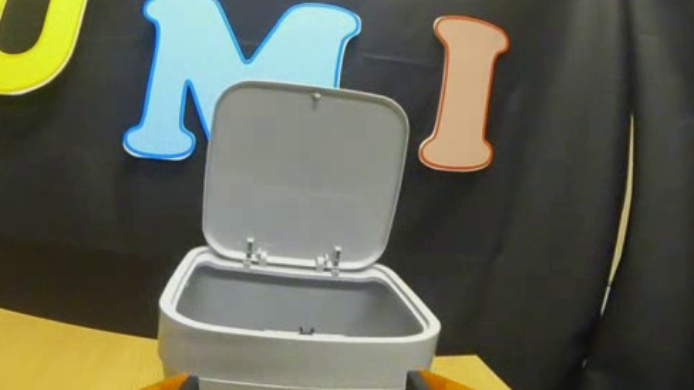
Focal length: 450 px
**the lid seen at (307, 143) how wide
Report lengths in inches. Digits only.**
8

